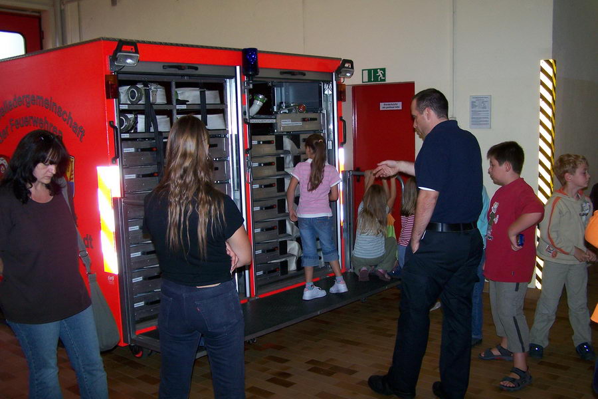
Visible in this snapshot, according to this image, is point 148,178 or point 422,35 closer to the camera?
point 148,178

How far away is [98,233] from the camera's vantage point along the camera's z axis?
4.70m

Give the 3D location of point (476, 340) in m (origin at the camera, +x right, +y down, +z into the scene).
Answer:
(1.57, 1.24, 5.07)

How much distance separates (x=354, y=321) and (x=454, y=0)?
3990mm

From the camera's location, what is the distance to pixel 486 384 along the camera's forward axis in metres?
4.28

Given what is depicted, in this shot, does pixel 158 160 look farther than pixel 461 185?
Yes

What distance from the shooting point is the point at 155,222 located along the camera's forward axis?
9.06 feet

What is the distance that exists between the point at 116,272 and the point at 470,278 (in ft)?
8.96

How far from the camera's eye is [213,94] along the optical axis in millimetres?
5430

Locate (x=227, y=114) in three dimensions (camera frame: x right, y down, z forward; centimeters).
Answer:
(-67, -80, 540)

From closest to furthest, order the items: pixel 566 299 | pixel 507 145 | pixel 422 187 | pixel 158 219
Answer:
pixel 158 219 → pixel 422 187 → pixel 507 145 → pixel 566 299

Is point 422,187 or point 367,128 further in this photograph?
point 367,128

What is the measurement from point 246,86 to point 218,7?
434 centimetres

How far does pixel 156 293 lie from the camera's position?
5086mm

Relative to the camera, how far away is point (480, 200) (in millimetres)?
3832

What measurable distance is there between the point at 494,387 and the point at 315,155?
2649mm

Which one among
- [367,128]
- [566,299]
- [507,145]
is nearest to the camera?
[507,145]

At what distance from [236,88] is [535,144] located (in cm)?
351

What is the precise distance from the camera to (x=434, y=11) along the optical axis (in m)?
7.07

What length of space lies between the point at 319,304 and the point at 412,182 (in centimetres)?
148

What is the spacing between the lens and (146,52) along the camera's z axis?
4598 mm

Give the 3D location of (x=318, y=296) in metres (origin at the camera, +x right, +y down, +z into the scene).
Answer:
(0.20, 0.96, 5.73)

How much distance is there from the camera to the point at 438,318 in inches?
231
